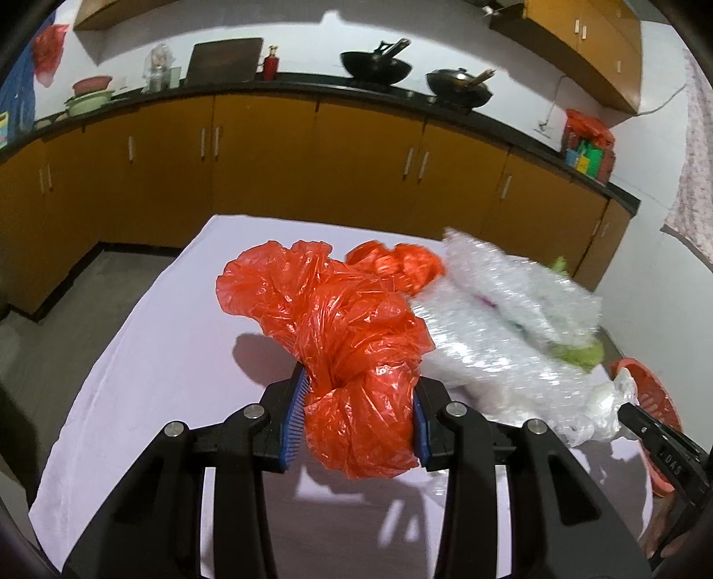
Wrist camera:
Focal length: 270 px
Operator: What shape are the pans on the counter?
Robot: Round and bowl-like
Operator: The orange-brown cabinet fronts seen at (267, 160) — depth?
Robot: 34.1 inches.
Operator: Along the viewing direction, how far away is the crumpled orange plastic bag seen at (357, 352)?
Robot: 3.9 inches.
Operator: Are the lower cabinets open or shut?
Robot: Shut
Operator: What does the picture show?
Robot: A gripper holds a crumpled orange-red plastic bag over a table with a pale cloth and more plastic bags, in a kitchen with brown cabinets and a dark counter.
